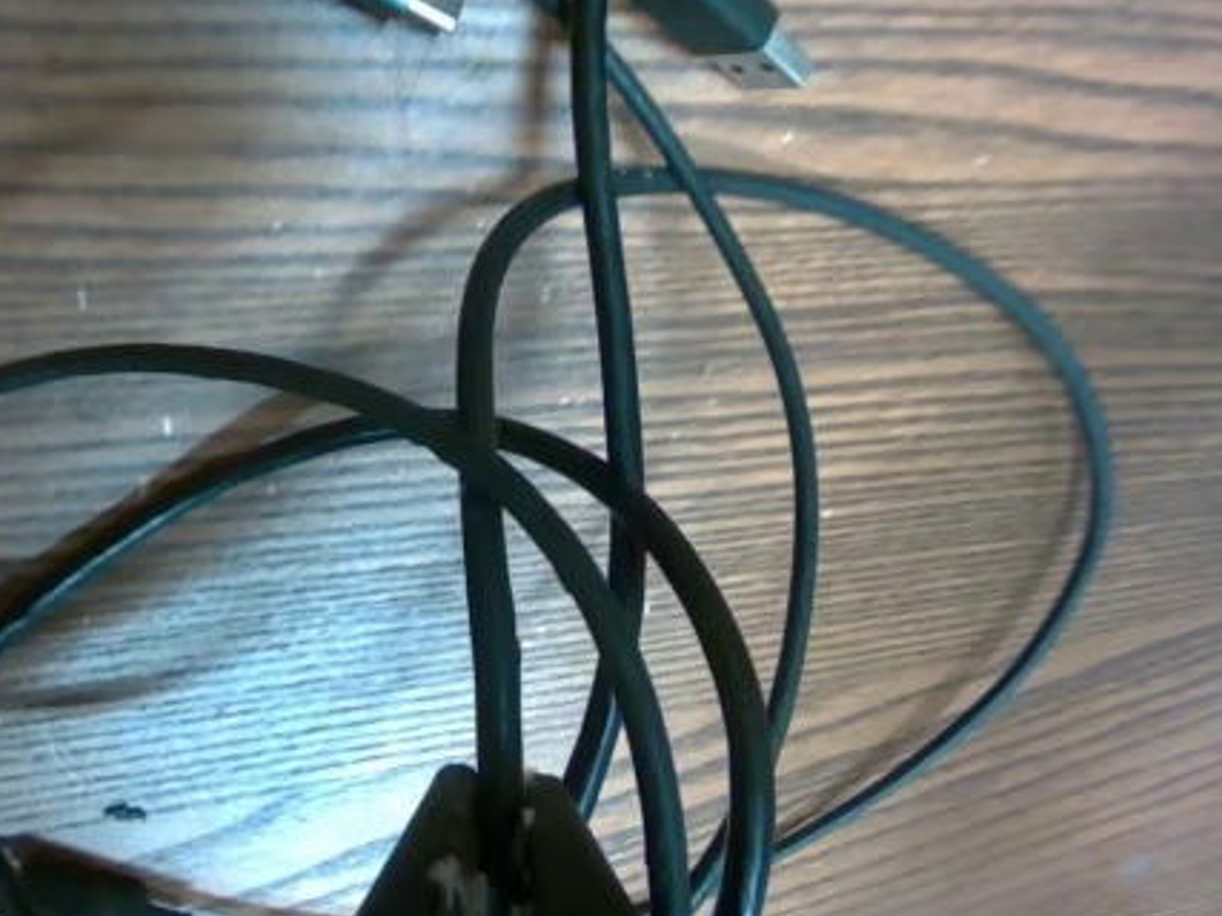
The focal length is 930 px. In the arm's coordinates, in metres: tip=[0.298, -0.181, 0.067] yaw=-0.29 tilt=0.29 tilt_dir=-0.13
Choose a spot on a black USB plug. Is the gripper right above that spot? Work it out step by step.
Black USB plug: at (736, 44)
Going straight down, the gripper lands at: (384, 506)
Gap right in the picture ≈ 0.055 m
Gap up in the picture ≈ 0.075 m
Picture right, in the arm's axes = (cos(yaw), sin(yaw)) = (cos(-0.29), sin(-0.29)) = (0.958, -0.286)
Picture up, in the arm's axes = (-sin(yaw), cos(yaw)) = (0.286, 0.958)
Move = gap right · picture right + gap up · picture up = 0.055 · (0.958, -0.286) + 0.075 · (0.286, 0.958) = (0.074, 0.056) m
New position = tip + move = (0.298, -0.181) + (0.074, 0.056) = (0.372, -0.125) m
Length of the move = √(0.074² + 0.056²) = 0.093 m
Lined up (within 0.02 m)? 0.093 ≥ 0.02, so no
